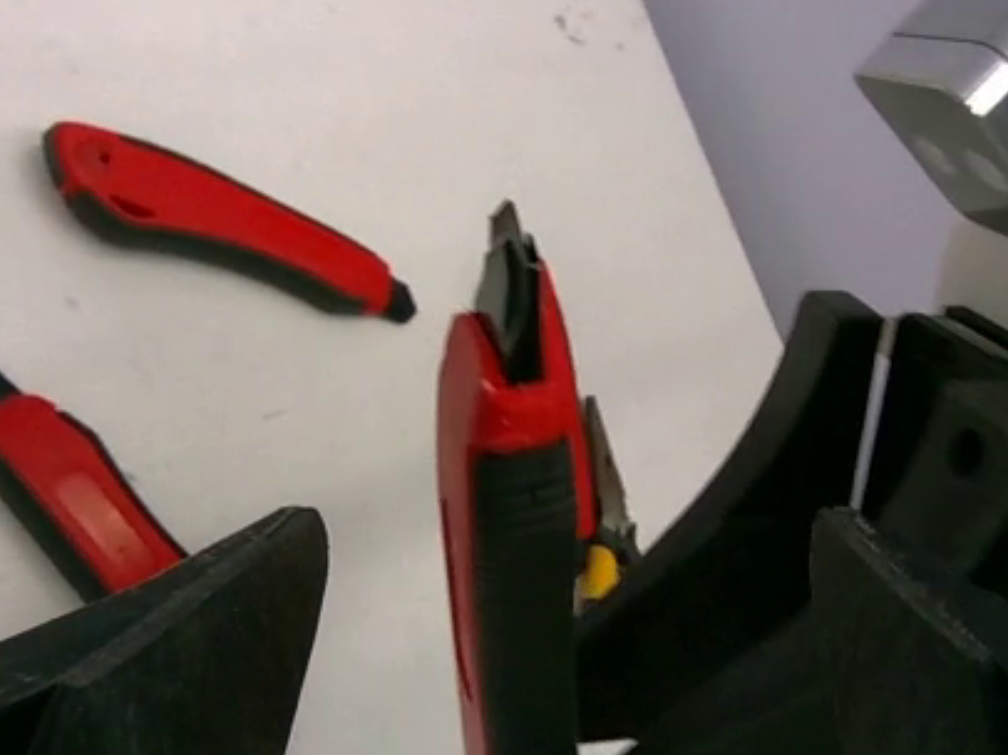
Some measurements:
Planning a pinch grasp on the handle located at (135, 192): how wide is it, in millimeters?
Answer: ~33 millimeters
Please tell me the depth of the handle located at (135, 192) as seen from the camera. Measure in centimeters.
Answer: ~33.8 centimeters
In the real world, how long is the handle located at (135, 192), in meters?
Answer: ~0.136 meters
